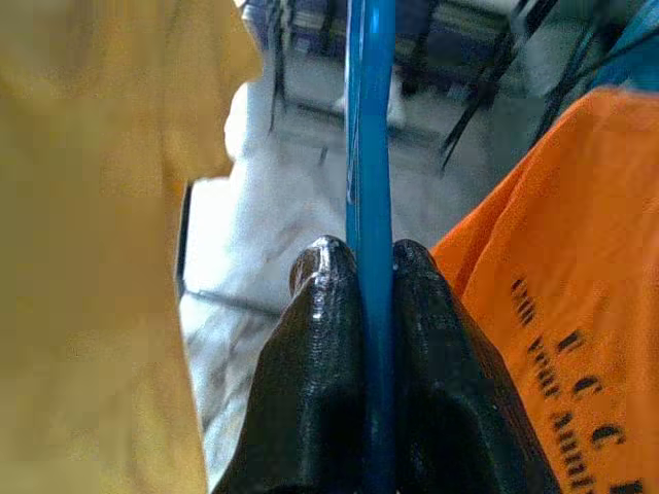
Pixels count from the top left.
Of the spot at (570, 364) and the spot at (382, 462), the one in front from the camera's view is the spot at (382, 462).
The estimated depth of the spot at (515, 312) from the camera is 35 centimeters.
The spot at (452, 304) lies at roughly 7 centimeters from the camera.
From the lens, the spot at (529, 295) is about 34 centimeters away.
